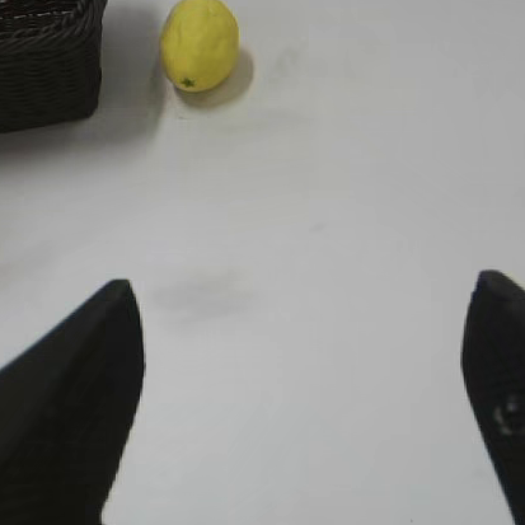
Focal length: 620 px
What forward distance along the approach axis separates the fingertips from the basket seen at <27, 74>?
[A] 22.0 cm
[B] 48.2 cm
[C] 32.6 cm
C

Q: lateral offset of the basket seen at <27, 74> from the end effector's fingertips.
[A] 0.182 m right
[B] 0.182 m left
B

